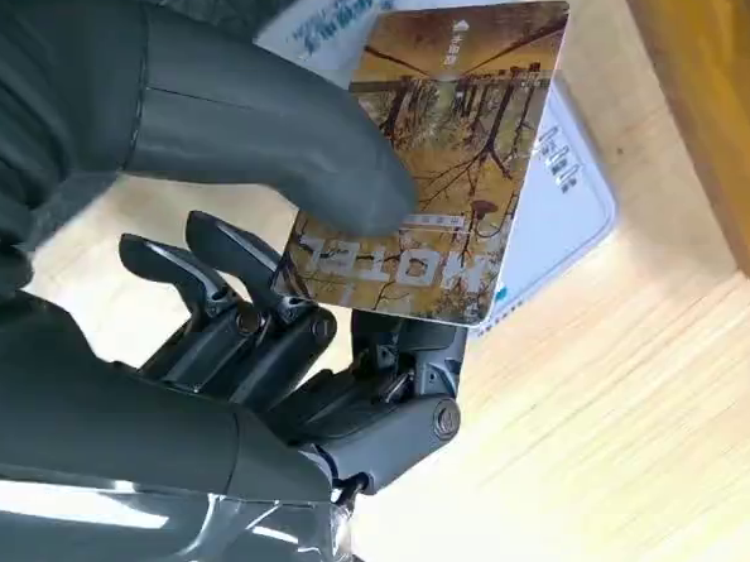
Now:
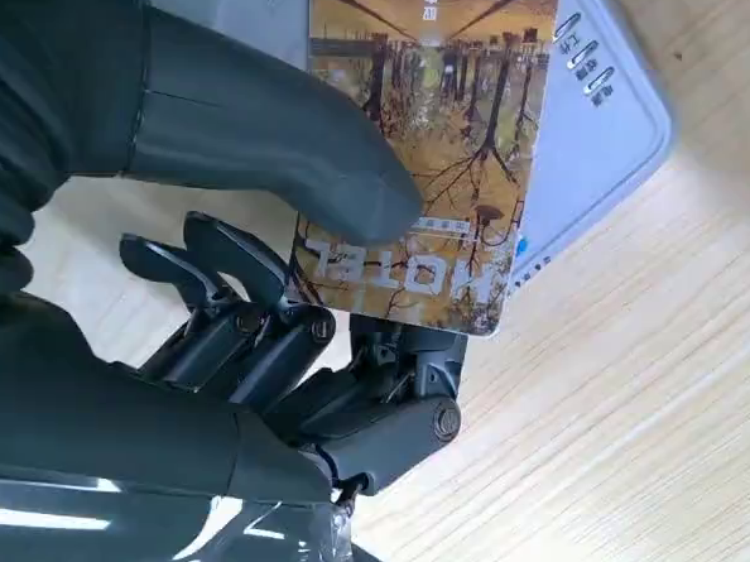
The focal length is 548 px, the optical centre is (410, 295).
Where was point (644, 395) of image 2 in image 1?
[583, 414]
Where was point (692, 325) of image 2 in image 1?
[622, 357]
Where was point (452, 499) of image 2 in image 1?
[423, 504]
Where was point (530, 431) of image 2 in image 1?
[492, 443]
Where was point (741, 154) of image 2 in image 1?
[662, 226]
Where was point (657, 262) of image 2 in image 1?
[598, 306]
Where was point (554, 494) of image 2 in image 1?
[507, 499]
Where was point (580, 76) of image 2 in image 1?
[554, 170]
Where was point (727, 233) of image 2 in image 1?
[650, 285]
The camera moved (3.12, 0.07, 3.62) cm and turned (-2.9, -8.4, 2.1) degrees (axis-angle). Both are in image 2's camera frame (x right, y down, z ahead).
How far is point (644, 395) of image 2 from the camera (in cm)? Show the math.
In image 1: (583, 414)
Lens distortion: small
Without the rotation = (583, 414) rotated by (2.9, 8.4, -2.1) degrees = (678, 383)
Disparity in x = 678 − 644 = 34 px
Pixels from centre = 678 − 410 = 268 px
Depth = (focal length × move right − pixels from centre × move ahead) ÷ disparity = (548 × 3.12 − 268 × 3.62) ÷ 34 = (1709.76 − 970.16) ÷ 34 = 739.6 ÷ 34 = 21.8 cm
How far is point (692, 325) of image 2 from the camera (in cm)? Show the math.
In image 1: (622, 357)
Lens distortion: small
Without the rotation = (622, 357) rotated by (2.9, 8.4, -2.1) degrees = (721, 323)
Disparity in x = 721 − 692 = 29 px
Pixels from centre = 721 − 410 = 311 px
Depth = (focal length × move right − pixels from centre × move ahead) ÷ disparity = (548 × 3.12 − 311 × 3.62) ÷ 29 = (1709.76 − 1125.82) ÷ 29 = 583.94 ÷ 29 = 20.1 cm
